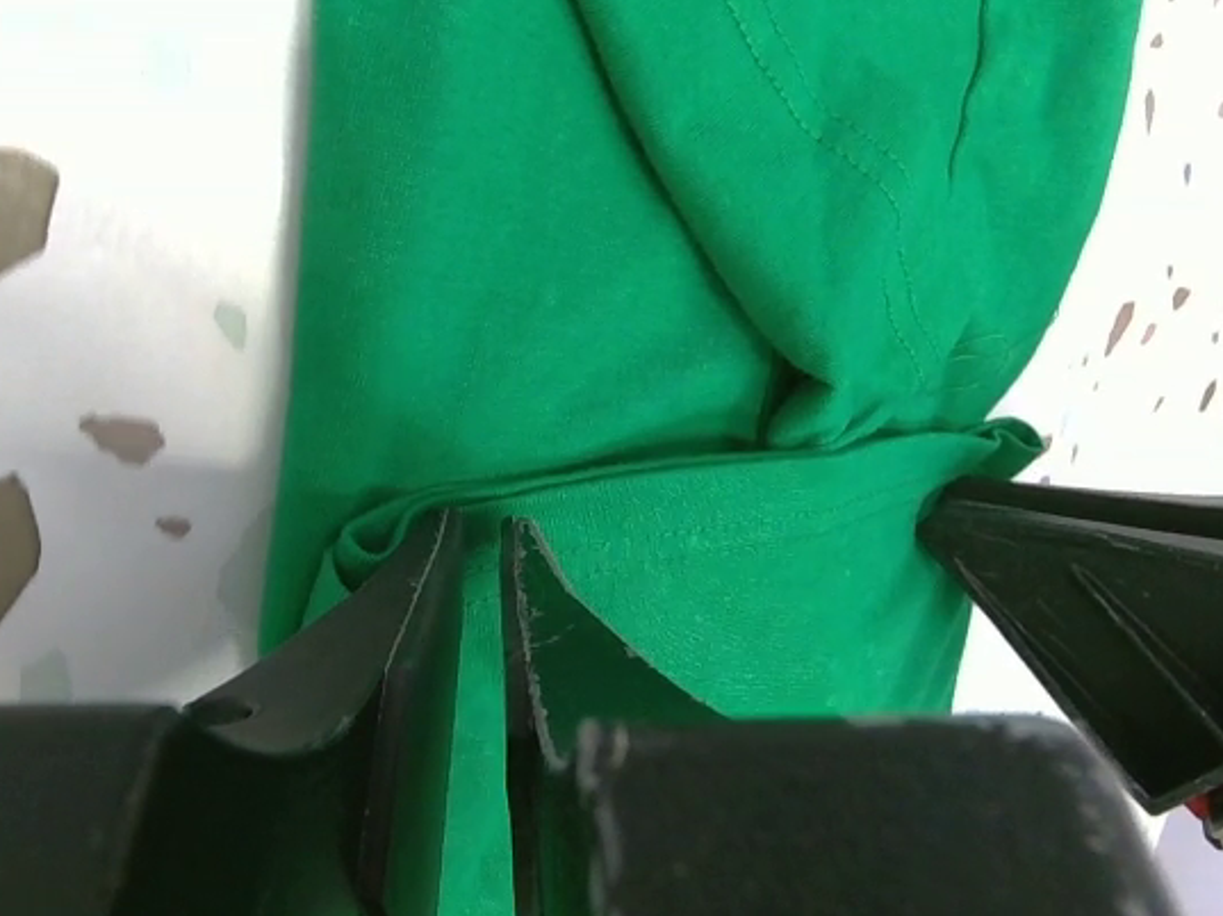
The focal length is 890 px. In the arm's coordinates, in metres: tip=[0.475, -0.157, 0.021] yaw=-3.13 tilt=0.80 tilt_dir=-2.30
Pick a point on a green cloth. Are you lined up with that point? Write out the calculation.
Green cloth: at (711, 133)
Going straight down, the gripper lands at: (478, 532)
Offset right in the image: about 0.051 m
Offset up in the image: about 0.064 m
Image right, in the arm's axes = (cos(yaw), sin(yaw)) = (cos(-3.13), sin(-3.13)) = (-1.000, -0.012)
Image up, in the arm's axes = (-sin(yaw), cos(yaw)) = (0.012, -1.000)
Move = offset right * image right + offset up * image up = 0.051 * (-1.000, -0.012) + 0.064 * (0.012, -1.000) = (-0.050, -0.065) m
Target = tip + move = (0.475, -0.157) + (-0.050, -0.065) = (0.425, -0.222) m
Distance to move = sqrt((-0.050)^2 + (-0.065)^2) = 0.082 m
Lined up (within 0.02 m)? 0.082 >= 0.02, so no
